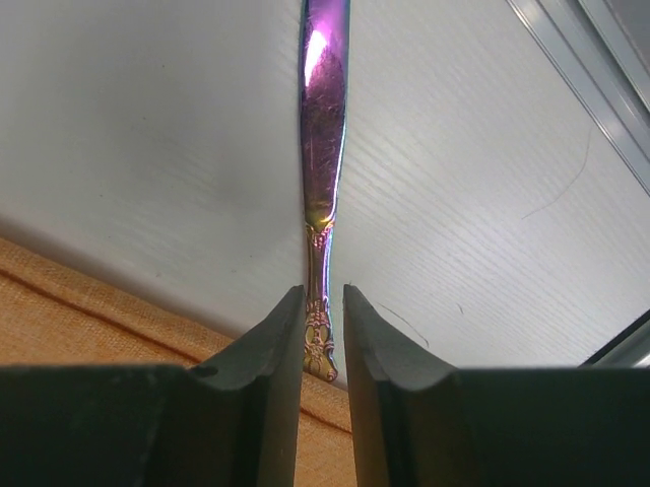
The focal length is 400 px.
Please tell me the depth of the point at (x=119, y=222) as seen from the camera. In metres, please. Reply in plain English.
The distance between the lens and the point at (x=119, y=222) is 0.168 metres.

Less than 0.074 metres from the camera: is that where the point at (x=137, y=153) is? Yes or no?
No.

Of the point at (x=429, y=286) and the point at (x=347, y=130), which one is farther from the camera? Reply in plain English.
Of the point at (x=347, y=130) and the point at (x=429, y=286), the camera is farther from the point at (x=429, y=286).

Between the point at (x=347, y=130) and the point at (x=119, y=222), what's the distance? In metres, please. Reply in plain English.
The point at (x=347, y=130) and the point at (x=119, y=222) sit about 0.105 metres from each other.

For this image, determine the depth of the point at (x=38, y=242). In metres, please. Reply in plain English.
The distance from the camera to the point at (x=38, y=242) is 0.166 metres.

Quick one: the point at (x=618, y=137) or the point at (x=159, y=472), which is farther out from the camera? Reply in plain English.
In this photo, of the point at (x=159, y=472) and the point at (x=618, y=137), the more distant one is the point at (x=618, y=137).

